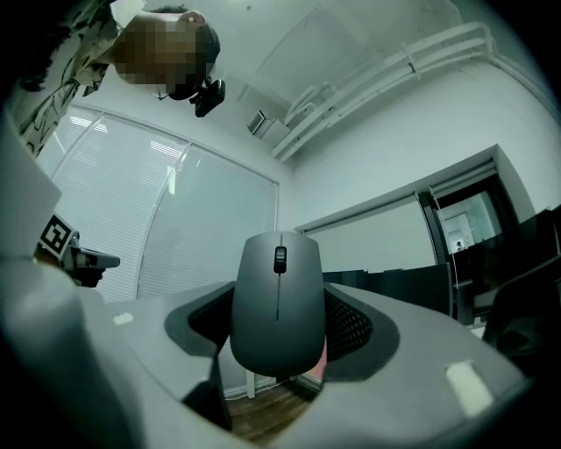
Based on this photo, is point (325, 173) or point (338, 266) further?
point (325, 173)

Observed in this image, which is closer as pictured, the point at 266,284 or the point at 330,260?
the point at 266,284

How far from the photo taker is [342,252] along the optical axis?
122.7 cm

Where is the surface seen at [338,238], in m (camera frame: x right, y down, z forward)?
(0.602, 0.186, 1.300)

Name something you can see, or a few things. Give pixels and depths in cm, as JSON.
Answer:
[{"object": "mouse", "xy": [279, 302], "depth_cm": 8.2}]

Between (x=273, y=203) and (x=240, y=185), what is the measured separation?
44.6 centimetres

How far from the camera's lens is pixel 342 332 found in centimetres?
6.8

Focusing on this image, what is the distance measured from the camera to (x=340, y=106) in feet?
3.76

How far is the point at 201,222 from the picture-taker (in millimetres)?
1033

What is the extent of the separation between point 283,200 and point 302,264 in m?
1.64

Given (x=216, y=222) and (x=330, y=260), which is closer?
(x=216, y=222)

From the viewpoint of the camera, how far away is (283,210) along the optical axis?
5.447ft

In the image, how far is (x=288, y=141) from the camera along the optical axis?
158.1 centimetres

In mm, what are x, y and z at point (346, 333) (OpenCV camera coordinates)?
(42, 71, 64)

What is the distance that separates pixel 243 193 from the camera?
1.38 m

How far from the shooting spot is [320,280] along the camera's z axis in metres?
0.10

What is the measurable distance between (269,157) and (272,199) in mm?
673

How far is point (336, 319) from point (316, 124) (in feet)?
6.00
